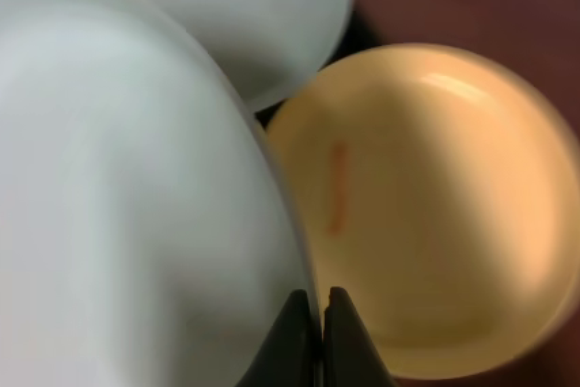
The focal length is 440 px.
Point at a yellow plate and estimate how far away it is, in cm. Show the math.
Location: (439, 211)
Opposite edges: (395, 45), (496, 367)
Apparent size = √((496 - 395)² + (367 - 45)²) = 337 px
Physical size ≈ 18.7 cm
Distance = focal length × physical size / apparent size = 440 × 18.7 / 337 = 24.4 cm
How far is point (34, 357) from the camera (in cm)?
13.7
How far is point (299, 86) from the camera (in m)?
0.26
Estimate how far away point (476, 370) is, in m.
0.22
